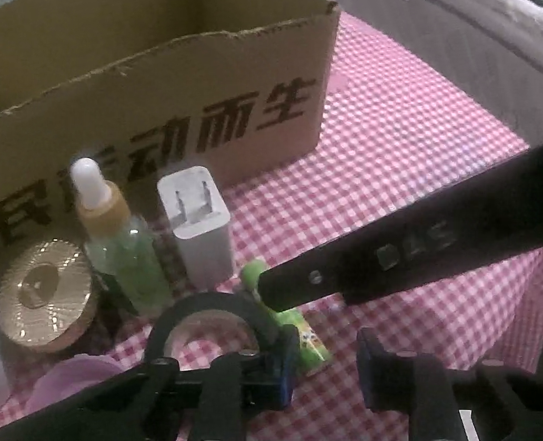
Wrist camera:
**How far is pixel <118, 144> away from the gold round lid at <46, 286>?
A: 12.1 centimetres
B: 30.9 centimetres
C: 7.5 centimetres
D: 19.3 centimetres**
C

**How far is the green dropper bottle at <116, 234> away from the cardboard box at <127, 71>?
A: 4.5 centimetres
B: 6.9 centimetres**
B

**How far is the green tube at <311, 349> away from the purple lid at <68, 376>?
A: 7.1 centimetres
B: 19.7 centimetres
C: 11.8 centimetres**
C

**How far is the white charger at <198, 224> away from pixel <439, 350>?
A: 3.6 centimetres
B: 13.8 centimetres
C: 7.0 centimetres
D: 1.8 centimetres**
B

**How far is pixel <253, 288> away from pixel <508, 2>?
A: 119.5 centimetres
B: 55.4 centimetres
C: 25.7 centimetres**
B

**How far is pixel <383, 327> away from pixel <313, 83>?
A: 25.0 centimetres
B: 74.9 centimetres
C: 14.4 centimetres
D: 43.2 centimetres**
C

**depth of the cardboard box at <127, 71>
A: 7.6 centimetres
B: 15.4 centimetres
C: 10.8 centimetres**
B

